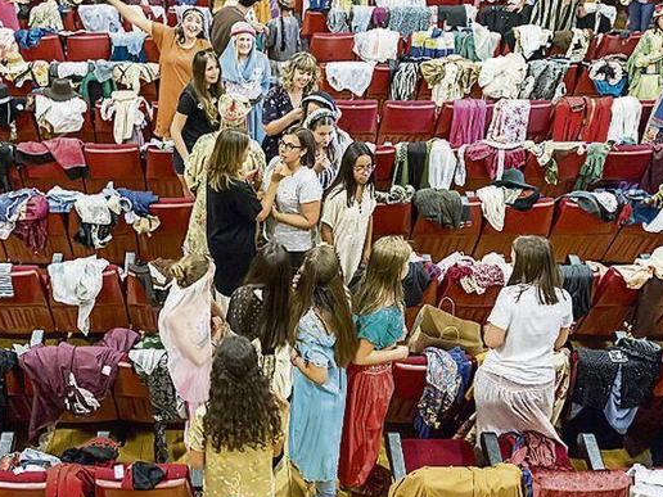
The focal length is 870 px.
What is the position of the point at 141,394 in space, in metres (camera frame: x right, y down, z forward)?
(-1.05, 0.81, 4.76)

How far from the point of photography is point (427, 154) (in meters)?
6.48

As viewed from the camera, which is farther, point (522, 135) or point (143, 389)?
point (522, 135)

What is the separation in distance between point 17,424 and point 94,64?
3.65 metres

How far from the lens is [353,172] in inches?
194

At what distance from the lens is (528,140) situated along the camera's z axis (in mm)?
7506

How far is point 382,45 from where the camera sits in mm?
8304

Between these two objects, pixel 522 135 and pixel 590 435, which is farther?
pixel 522 135

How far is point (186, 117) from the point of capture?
5.72 metres

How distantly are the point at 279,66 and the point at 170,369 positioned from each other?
12.9 ft

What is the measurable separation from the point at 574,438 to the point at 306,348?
1.94 m

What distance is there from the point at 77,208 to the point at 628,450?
3.82m

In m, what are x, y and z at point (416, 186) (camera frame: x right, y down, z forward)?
(0.65, -0.47, 6.59)

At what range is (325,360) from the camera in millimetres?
3945

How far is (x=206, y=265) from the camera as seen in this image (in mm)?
4049

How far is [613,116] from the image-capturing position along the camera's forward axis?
24.1 ft

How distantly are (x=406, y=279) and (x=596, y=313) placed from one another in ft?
4.51

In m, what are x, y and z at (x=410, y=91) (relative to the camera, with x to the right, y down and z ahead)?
(0.73, -1.44, 7.99)

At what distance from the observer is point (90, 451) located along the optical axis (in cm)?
427

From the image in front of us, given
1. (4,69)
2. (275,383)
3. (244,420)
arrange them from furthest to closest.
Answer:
(4,69) → (275,383) → (244,420)

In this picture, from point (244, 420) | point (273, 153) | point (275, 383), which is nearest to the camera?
point (244, 420)

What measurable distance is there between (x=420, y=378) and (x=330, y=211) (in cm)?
115

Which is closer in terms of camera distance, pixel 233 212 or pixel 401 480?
pixel 401 480
